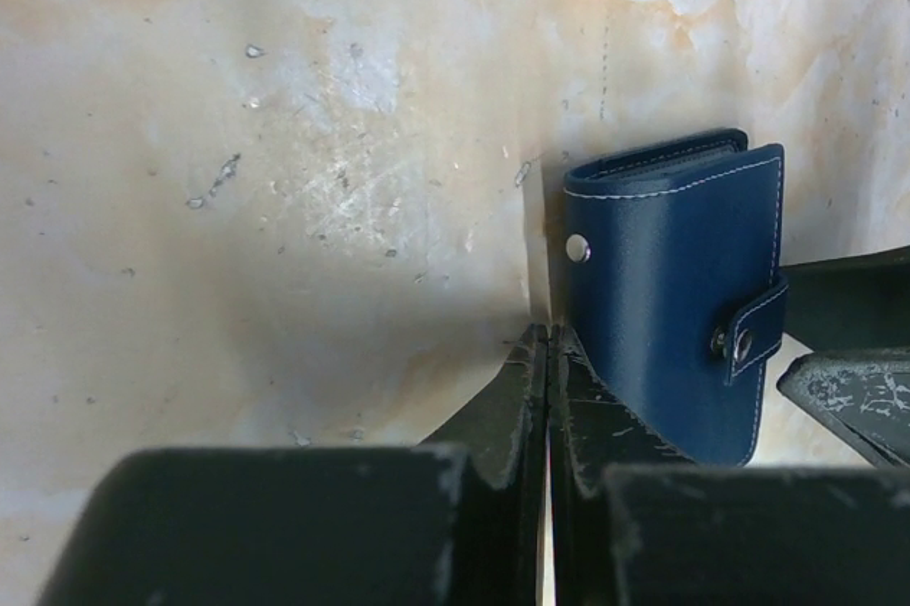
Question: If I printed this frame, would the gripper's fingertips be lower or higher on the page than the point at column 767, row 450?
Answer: Higher.

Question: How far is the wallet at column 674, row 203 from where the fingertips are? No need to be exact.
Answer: ~4 cm.

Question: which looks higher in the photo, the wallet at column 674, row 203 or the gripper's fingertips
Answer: The wallet at column 674, row 203.

